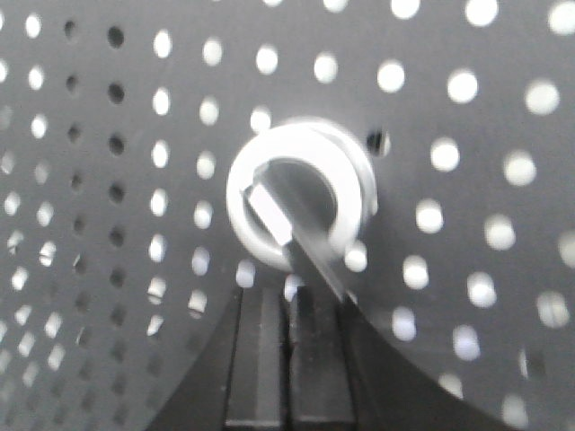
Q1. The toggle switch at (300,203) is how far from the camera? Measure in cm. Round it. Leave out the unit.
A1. 12

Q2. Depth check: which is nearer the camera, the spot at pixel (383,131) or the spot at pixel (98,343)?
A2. spot at pixel (383,131)

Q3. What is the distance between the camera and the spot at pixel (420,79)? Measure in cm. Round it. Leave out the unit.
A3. 11

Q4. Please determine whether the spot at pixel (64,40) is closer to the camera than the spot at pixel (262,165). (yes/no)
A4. no

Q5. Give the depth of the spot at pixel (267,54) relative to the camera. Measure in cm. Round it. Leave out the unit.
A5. 13

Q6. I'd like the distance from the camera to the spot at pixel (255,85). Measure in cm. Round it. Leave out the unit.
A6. 13

